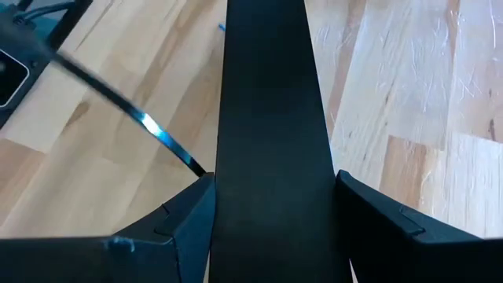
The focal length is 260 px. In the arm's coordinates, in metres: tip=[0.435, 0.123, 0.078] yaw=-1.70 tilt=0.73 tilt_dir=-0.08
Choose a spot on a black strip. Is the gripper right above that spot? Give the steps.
Black strip: pixel (275, 229)
Where the gripper would land: (277, 186)
Error right in the image ≈ -0.002 m
Error up in the image ≈ -0.018 m
Image right, in the arm's axes = (cos(yaw), sin(yaw)) = (cos(-1.70), sin(-1.70)) = (-0.129, -0.992)
Image up, in the arm's axes = (-sin(yaw), cos(yaw)) = (0.992, -0.129)
Move = error right · image right + error up · image up = -0.002 · (-0.129, -0.992) + (-0.018) · (0.992, -0.129) = (-0.018, 0.004) m
New position = tip + move = (0.435, 0.123) + (-0.018, 0.004) = (0.417, 0.127) m
Length of the move = √((-0.018)² + 0.004²) = 0.018 m
Lined up (within 0.02 m)? 0.018 < 0.02, so yes
